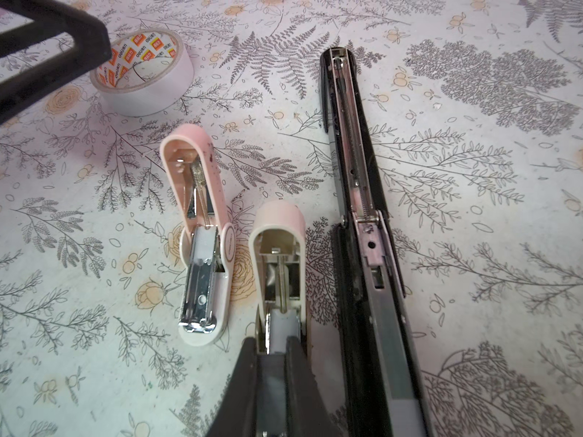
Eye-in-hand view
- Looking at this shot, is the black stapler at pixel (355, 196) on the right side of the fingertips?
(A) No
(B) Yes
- (B) Yes
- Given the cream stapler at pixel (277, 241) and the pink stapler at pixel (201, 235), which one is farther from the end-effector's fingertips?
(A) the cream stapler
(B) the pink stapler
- (B) the pink stapler
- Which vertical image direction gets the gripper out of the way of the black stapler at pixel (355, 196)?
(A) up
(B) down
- (B) down
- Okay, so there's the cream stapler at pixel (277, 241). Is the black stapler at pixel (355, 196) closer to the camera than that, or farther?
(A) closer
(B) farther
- (B) farther
